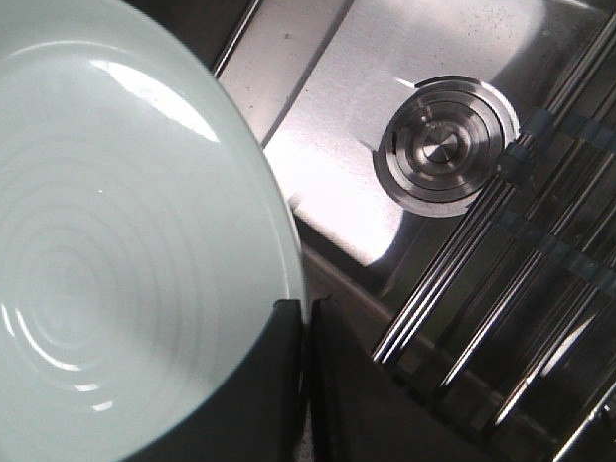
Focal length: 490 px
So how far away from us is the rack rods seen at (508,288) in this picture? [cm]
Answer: 31.8 cm
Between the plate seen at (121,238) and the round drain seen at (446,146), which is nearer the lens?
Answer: The plate
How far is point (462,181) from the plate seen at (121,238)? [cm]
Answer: 36.7 cm
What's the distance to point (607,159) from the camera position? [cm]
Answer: 29.4 cm
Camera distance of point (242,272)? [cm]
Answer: 13.6 cm
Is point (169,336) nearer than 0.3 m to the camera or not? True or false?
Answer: True
